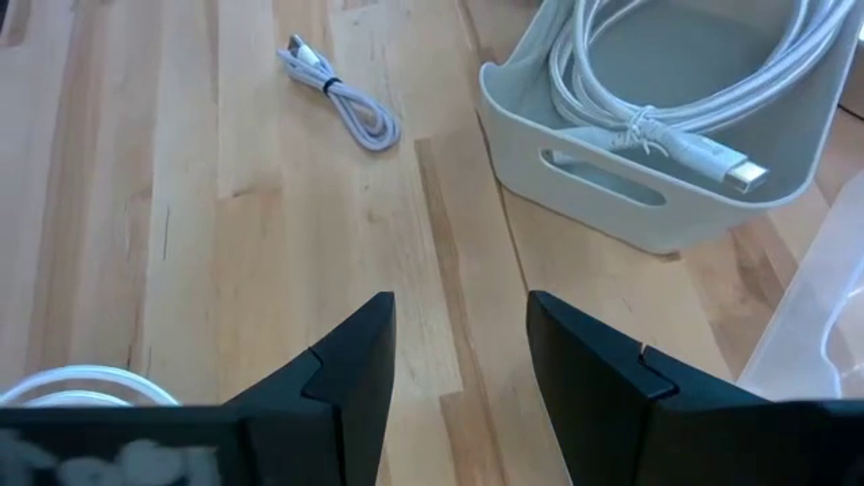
To center the gripper on the white bin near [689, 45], go left or right?
right
What is the remaining forward travel for the fingers to reach the white bin (m)?
approx. 0.218 m
Quick one: in the hand's frame, is the white bin up or down from the tool line, and how far (m)?
up: 0.075 m
